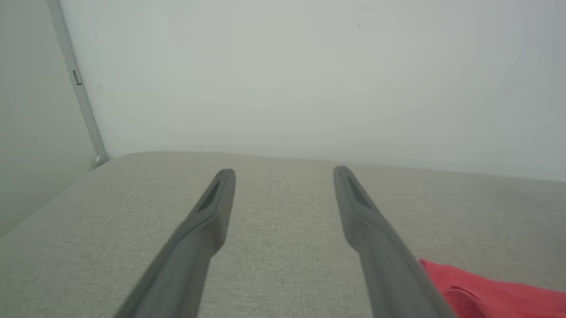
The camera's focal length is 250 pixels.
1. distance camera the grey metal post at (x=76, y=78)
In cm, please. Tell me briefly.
Approximately 62.3 centimetres.
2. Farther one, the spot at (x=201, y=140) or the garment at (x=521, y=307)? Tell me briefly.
The spot at (x=201, y=140) is the farther one.
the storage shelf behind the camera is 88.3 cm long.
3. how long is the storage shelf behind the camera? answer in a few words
88.3 cm
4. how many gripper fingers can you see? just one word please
two
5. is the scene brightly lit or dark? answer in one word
bright
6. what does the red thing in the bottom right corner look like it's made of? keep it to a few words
soft fabric
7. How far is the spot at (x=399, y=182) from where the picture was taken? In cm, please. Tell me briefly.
It's about 42.8 centimetres away.
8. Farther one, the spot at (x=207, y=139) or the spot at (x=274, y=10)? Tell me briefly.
the spot at (x=207, y=139)
